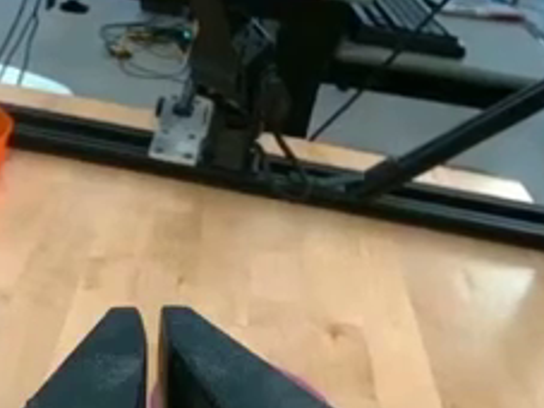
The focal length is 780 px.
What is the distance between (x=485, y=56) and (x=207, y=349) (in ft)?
4.021

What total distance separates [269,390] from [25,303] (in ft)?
1.760

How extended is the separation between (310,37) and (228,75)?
0.419 metres

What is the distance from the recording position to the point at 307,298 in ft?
2.260

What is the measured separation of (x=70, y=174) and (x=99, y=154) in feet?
0.154

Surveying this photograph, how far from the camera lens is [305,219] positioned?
32.13 inches

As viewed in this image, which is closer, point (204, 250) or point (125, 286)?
point (125, 286)

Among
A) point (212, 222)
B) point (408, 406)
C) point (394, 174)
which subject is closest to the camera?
point (408, 406)

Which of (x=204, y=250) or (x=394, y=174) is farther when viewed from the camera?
(x=394, y=174)

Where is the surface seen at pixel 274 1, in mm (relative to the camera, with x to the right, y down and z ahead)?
(-2, -287, 1135)

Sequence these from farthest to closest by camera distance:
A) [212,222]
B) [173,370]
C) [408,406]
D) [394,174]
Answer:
[394,174]
[212,222]
[408,406]
[173,370]

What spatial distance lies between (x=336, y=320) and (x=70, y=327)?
22.4cm

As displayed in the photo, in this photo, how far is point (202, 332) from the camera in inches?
3.76

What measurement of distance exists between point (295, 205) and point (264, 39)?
6.96 inches

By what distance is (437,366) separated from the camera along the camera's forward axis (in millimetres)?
650

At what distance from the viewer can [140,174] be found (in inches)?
32.46

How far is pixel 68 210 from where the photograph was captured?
722 mm

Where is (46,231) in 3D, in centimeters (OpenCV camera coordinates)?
(-20.3, 2.5, 67.8)

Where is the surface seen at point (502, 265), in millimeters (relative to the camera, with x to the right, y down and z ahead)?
(216, 60, 831)

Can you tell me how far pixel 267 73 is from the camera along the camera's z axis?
31.31 inches

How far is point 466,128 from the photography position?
834 millimetres

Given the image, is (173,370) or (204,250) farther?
(204,250)

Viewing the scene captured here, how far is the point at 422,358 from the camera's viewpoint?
0.652m
